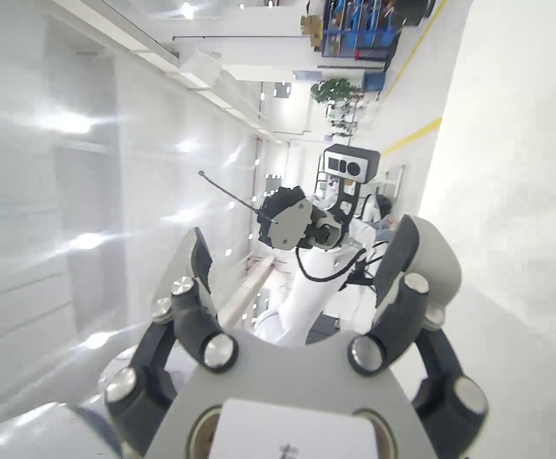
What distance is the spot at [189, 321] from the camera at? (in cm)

Roughly 6.8 cm from the viewpoint.

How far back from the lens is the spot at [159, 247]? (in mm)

Somewhere near 4348 mm.

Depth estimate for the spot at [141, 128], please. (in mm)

Close to 3899 mm.

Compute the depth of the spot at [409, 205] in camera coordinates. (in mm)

Approximately 2126 mm.

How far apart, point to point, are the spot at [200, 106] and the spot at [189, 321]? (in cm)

My estimate is 634.9 cm.

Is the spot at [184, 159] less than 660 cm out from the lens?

yes

